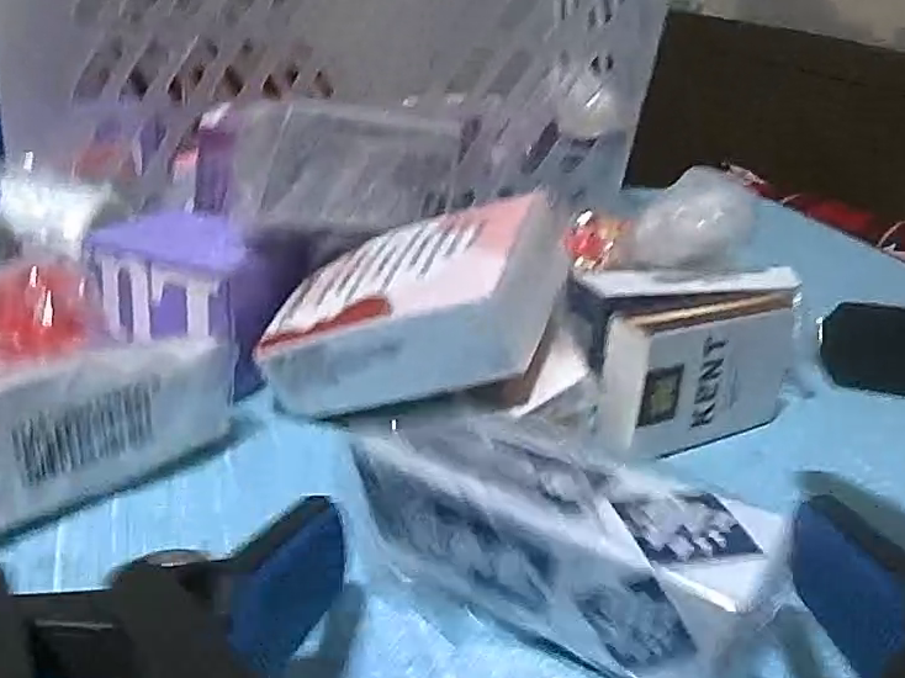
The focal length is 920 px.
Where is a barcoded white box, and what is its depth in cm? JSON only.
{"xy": [74, 428], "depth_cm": 17.3}
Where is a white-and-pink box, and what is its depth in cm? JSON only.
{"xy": [419, 317], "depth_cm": 20.6}
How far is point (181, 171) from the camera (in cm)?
29.5
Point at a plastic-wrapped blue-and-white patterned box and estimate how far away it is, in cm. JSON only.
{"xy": [604, 563], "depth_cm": 13.6}
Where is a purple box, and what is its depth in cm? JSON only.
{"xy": [173, 280], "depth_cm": 22.6}
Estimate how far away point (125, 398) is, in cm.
18.4
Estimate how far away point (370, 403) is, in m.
0.223
